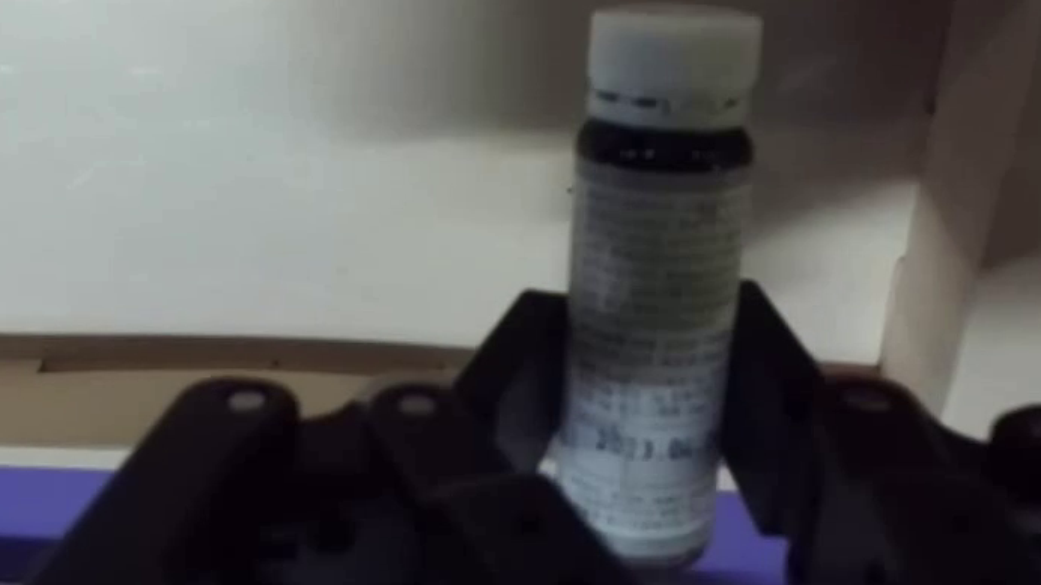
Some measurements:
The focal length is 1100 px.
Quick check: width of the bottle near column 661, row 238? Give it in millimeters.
~23 millimetres.
